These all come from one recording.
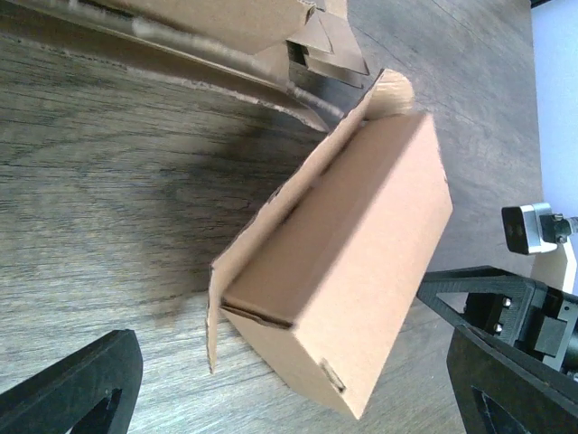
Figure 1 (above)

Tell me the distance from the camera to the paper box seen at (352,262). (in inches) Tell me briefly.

Around 7.1 inches.

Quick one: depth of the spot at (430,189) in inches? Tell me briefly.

9.9 inches from the camera.

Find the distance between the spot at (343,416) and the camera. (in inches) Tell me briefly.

10.4 inches from the camera.

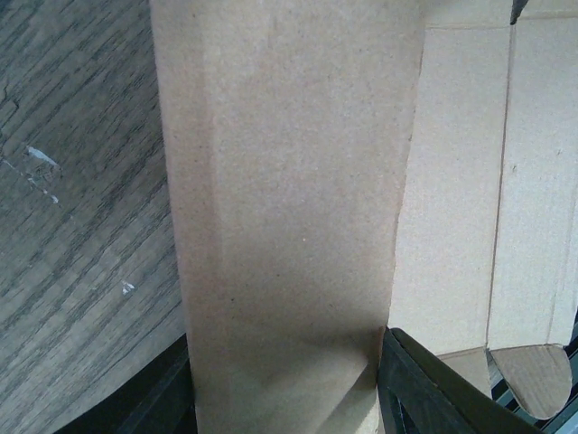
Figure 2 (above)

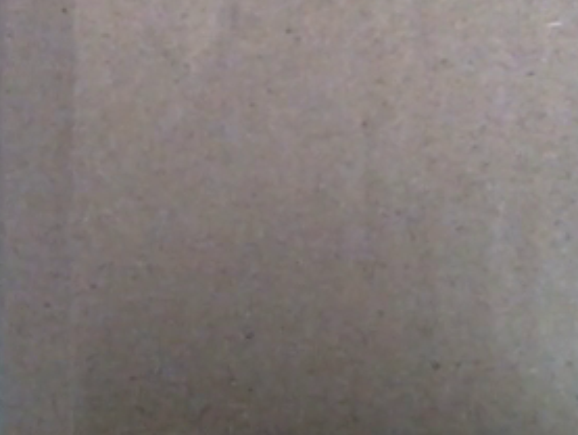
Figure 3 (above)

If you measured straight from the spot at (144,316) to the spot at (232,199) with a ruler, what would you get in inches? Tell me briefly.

Roughly 0.4 inches in a straight line.

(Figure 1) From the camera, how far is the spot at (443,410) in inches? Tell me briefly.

Depth: 14.2 inches.

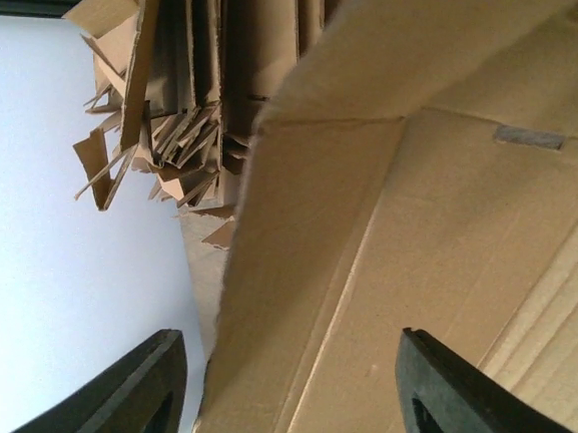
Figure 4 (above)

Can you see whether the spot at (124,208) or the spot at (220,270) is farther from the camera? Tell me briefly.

The spot at (124,208) lies farther out.

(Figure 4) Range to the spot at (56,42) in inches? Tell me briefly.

I'd say 25.0 inches.

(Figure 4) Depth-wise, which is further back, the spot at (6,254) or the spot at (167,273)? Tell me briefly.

Probably the spot at (167,273).

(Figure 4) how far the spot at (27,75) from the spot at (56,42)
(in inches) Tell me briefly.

I get 2.9 inches.

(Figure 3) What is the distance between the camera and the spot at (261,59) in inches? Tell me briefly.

2.4 inches or so.

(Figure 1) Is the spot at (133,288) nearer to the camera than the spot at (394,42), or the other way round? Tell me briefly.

The spot at (133,288) is the nearer one.

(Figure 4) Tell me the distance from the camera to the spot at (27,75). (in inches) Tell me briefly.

Around 24.2 inches.

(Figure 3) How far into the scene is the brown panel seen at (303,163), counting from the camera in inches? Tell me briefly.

The depth is 2.4 inches.

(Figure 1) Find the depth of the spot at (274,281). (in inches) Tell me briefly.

About 6.7 inches.

